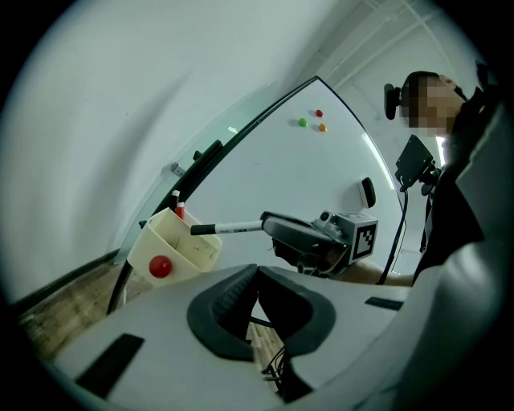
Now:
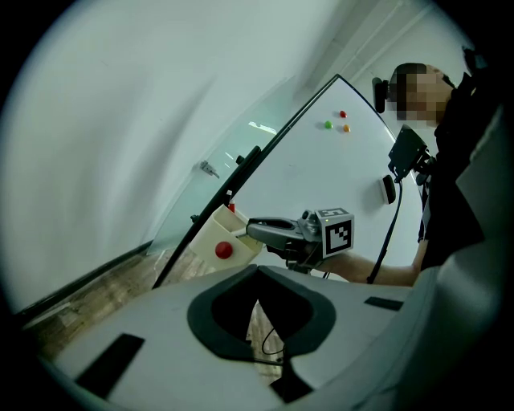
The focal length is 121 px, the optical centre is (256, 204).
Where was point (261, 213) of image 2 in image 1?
[217, 218]
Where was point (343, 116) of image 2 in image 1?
[319, 115]
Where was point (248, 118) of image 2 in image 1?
[227, 121]
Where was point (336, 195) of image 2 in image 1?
[311, 199]
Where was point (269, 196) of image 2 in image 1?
[230, 199]
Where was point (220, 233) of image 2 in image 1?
[157, 244]
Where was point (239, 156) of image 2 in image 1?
[197, 152]
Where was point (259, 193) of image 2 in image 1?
[217, 196]
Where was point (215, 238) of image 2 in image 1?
[150, 250]
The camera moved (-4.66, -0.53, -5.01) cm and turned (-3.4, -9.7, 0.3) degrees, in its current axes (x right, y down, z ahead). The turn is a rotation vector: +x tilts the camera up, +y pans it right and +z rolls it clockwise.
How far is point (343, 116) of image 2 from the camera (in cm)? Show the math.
Same point in image 1: (319, 115)
Lens distortion: too large to triangulate
Depth ≈ 31.9 cm
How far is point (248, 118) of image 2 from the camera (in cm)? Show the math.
Same point in image 1: (227, 121)
Lens distortion: too large to triangulate
Depth ≈ 95.4 cm
